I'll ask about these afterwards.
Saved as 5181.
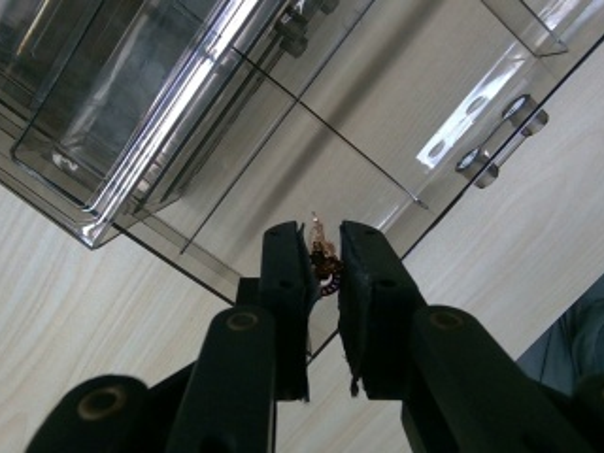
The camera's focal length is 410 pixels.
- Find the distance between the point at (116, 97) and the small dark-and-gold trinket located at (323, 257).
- Around 3.4 inches, point to point.
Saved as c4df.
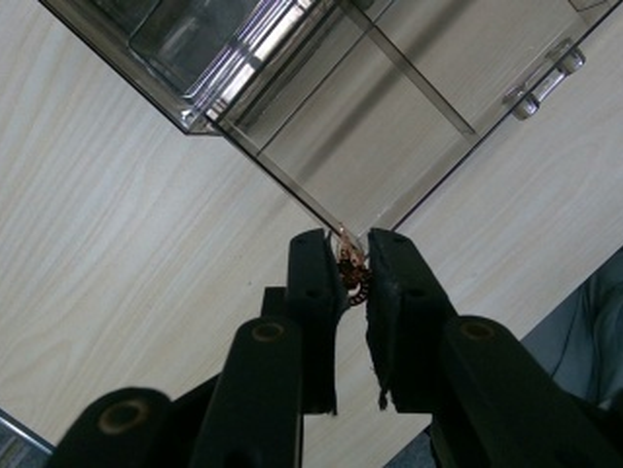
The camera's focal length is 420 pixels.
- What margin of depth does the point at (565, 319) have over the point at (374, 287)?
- Close to 10.2 inches.
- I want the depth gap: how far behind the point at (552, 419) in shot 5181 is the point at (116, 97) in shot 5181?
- 3.2 inches more distance.
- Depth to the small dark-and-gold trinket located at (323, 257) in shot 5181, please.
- Depth: 4.4 inches.
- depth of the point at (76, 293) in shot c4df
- Roughly 11.5 inches.
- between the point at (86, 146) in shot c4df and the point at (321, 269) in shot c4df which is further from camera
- Looks like the point at (86, 146) in shot c4df.
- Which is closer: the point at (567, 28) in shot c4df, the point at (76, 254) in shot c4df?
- The nearer one is the point at (567, 28) in shot c4df.
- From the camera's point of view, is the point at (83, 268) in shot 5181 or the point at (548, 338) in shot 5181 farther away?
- The point at (548, 338) in shot 5181 lies farther out.
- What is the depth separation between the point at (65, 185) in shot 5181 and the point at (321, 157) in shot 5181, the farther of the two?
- The gap is 3.8 inches.
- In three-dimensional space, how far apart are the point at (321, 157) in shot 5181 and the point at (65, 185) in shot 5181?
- Approximately 5.3 inches.
